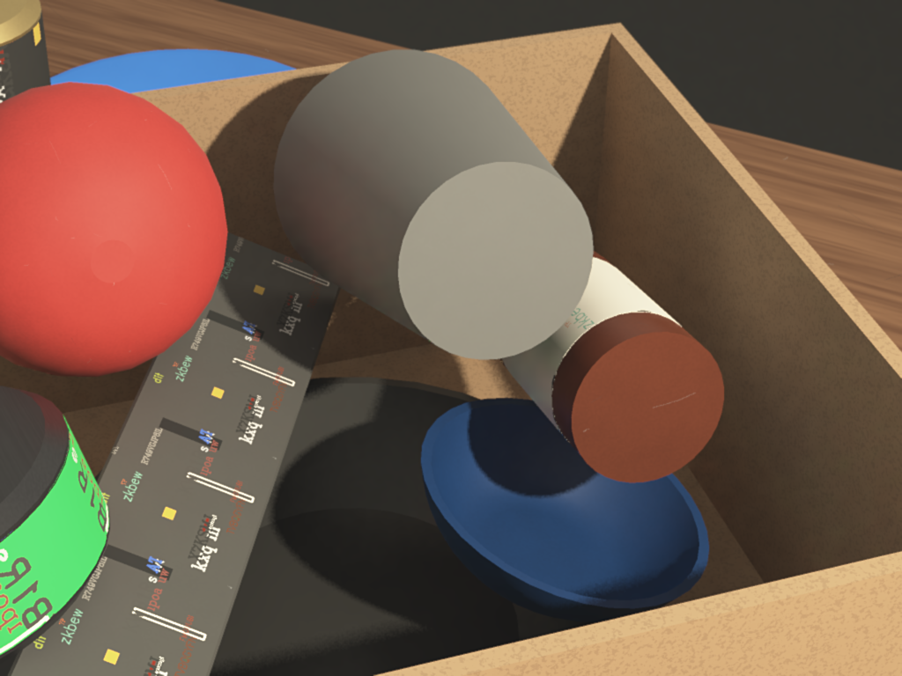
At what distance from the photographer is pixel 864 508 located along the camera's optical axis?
50.3 centimetres

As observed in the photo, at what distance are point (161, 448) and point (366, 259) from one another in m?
0.07

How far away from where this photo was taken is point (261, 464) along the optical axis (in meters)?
0.50

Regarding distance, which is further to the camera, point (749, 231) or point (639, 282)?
point (639, 282)

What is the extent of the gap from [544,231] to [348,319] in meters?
0.18

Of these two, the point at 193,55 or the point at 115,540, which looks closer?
the point at 115,540

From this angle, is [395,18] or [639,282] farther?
[395,18]

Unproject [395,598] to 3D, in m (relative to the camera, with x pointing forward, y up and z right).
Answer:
(0.551, -0.078, -0.017)

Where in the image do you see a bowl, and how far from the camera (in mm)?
(556, 517), 546 mm

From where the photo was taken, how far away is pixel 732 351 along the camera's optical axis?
56.8cm

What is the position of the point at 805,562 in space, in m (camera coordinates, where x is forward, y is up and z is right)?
(0.545, -0.066, 0.104)

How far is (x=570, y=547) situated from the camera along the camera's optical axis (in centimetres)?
53.6

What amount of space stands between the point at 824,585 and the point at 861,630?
21 millimetres

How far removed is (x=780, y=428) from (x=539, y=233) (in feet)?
0.36

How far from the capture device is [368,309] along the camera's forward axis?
25.63 inches

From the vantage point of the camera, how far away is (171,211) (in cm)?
48.5

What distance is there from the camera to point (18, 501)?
0.42 metres

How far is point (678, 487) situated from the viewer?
0.54 metres
